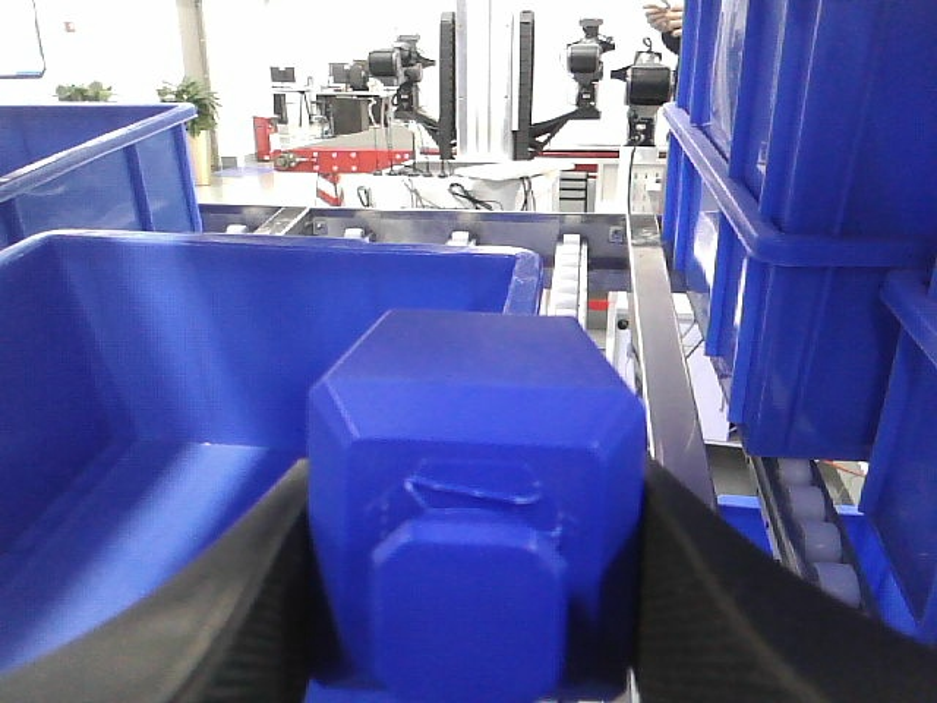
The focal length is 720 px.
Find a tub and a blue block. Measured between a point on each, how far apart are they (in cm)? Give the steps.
Tub: at (148, 368), depth ≈ 54.2 cm
Blue block: at (476, 425), depth ≈ 8.8 cm
Difference in the image plane ≈ 23.9 cm
Depth difference = 54.2 − 8.8 = 45.4 cm
Straight-line distance = √(difference in the image plane² + depth difference²) = √(23.9² + 45.4²) = 51.3 cm
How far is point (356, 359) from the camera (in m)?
0.106
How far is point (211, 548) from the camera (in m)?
0.091
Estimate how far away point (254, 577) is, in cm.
8.1
